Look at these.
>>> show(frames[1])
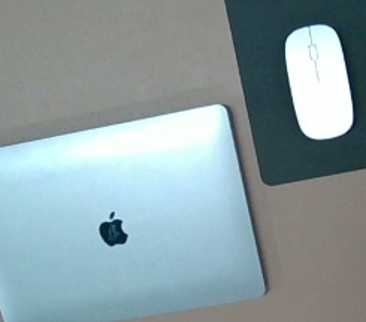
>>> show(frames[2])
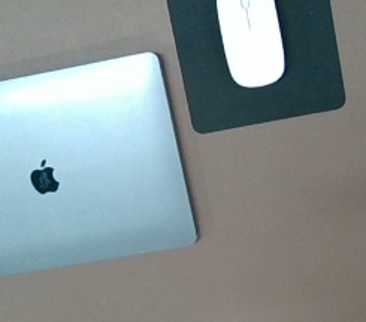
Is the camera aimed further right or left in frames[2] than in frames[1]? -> Right.
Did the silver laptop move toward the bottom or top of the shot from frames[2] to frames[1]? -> Bottom.
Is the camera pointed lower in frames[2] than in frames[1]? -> Yes.
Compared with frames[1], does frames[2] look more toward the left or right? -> Right.
